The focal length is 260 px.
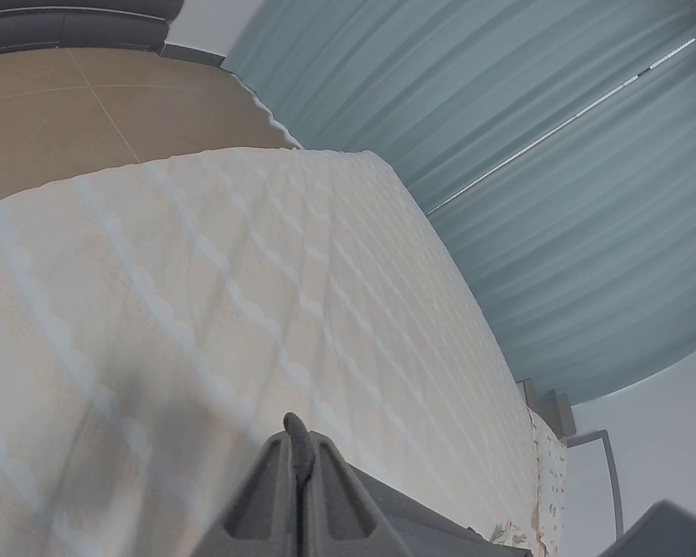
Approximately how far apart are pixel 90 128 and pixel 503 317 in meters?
2.16

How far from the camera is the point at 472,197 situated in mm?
1319

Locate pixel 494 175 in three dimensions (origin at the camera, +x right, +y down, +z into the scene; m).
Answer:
(0.745, -0.517, 1.237)

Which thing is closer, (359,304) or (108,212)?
(108,212)

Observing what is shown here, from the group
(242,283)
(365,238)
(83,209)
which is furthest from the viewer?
(365,238)

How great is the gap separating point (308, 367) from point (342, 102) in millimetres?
1578

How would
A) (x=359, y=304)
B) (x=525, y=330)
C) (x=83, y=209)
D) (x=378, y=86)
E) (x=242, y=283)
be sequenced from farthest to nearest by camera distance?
(x=525, y=330) > (x=378, y=86) > (x=359, y=304) > (x=242, y=283) > (x=83, y=209)

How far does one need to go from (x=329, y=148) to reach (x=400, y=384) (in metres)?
1.48

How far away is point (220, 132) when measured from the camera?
1.15 meters

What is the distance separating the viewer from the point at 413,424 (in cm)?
36.1

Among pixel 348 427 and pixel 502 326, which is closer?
pixel 348 427

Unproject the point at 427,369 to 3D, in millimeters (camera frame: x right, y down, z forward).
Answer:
(153, 166, 474)

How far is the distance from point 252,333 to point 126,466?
0.15 m

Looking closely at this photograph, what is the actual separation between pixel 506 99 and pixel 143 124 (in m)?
1.63

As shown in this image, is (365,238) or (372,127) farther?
(372,127)

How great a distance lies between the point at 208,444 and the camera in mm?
154

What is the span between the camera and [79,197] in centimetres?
14.7

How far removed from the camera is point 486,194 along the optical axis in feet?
4.22

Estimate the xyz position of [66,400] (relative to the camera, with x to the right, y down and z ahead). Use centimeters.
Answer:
(-17.2, 7.4, 9.4)

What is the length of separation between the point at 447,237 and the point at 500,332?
67.7cm

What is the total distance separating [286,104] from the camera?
1504mm

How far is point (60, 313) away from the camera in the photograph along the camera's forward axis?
0.362 ft

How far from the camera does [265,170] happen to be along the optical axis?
0.37 meters
